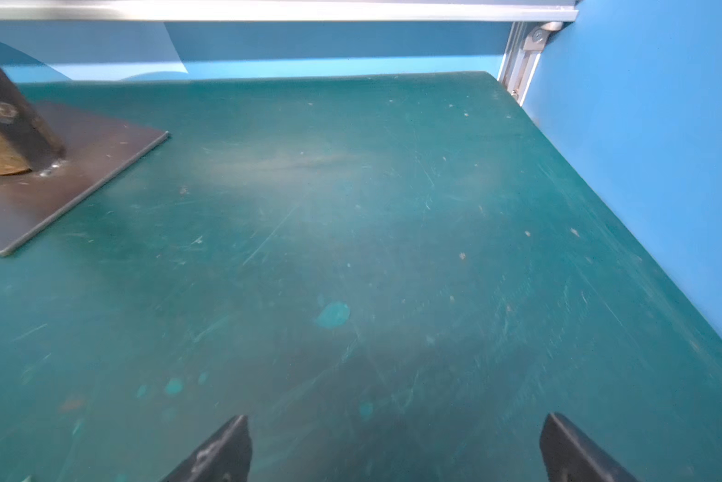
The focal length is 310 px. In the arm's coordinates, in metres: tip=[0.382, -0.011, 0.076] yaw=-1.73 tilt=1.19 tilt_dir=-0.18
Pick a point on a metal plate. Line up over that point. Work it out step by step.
Metal plate: at (44, 192)
Where the gripper would land: (392, 480)
Gap right in the image ≈ -0.270 m
Gap up in the image ≈ 0.163 m
Image right, in the arm's axes = (cos(yaw), sin(yaw)) = (cos(-1.73), sin(-1.73)) = (-0.159, -0.987)
Image up, in the arm's axes = (-sin(yaw), cos(yaw)) = (0.987, -0.159)
Move = gap right * image right + gap up * image up = -0.270 * (-0.159, -0.987) + 0.163 * (0.987, -0.159) = (0.204, 0.241) m
Goal = tip + move = (0.382, -0.011) + (0.204, 0.241) = (0.586, 0.230) m
Distance to move = sqrt(0.204^2 + 0.241^2) = 0.316 m
Lined up before moving (within 0.02 m)? 0.316 >= 0.02, so no
